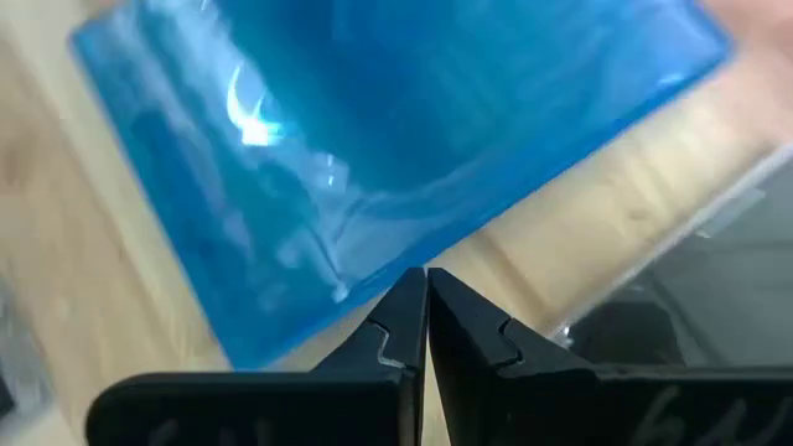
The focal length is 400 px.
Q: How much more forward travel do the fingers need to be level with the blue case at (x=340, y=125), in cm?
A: I'd say 3.7 cm.
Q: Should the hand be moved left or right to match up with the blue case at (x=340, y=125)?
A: Hmm, left.
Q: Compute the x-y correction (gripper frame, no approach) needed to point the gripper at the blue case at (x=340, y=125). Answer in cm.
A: You'd move 2.8 cm left and 3.8 cm up.
